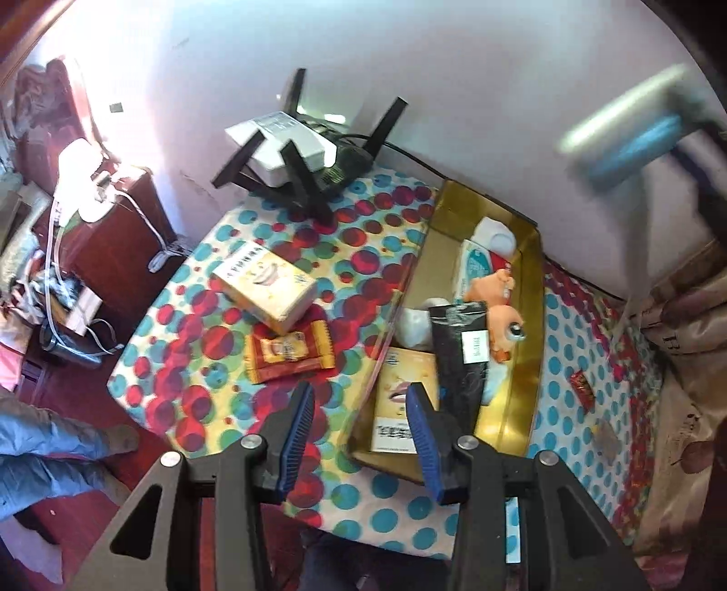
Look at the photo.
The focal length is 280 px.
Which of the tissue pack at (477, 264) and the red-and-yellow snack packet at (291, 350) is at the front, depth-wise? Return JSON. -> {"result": "red-and-yellow snack packet"}
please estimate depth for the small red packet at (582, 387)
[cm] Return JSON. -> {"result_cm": 27}
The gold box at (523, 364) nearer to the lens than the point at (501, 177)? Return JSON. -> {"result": true}
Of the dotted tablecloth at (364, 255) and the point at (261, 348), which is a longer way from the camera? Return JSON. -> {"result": "dotted tablecloth at (364, 255)"}
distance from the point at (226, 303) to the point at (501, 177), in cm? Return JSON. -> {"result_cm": 40}
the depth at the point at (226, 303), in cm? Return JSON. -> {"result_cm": 25}
